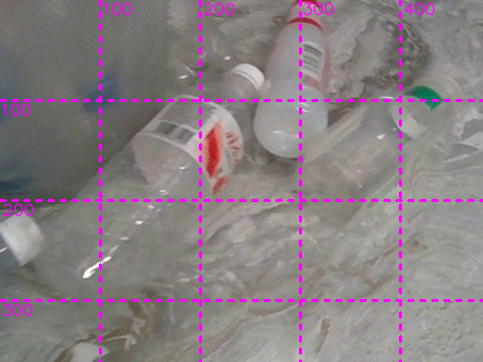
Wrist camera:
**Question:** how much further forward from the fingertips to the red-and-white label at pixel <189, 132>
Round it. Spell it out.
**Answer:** Twenty-six centimetres.

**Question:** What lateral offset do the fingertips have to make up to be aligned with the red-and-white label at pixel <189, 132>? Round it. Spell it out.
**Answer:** Four centimetres left.

